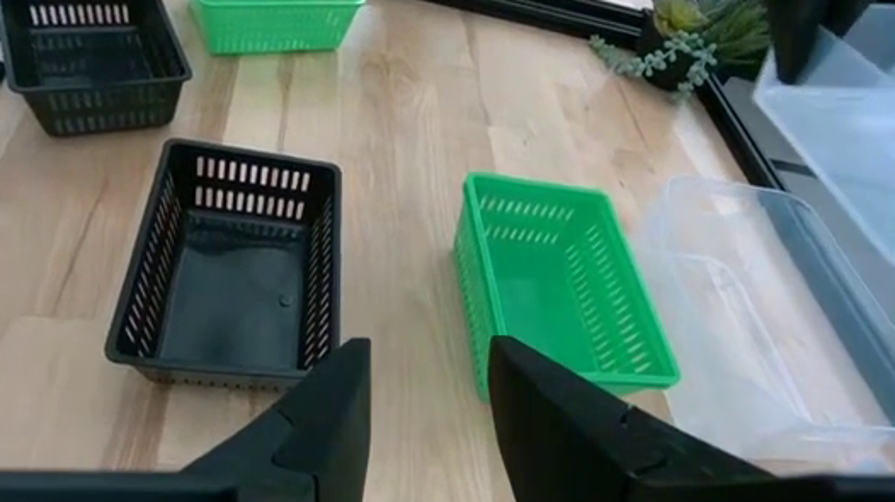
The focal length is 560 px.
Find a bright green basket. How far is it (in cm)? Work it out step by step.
Location: (276, 2)
Edge pixels: (191, 4), (361, 4)
Span in the image = 361 - 191 = 170 px
Physical span ≈ 14.1 cm
Distance from the camera = focal length · physical span / span in the image = 560 · 14.1 / 170 = 46.4 cm
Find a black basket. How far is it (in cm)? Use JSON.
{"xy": [63, 48], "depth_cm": 43.9}
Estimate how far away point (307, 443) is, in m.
0.065
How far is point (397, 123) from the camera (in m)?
0.487
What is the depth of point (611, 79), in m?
0.626
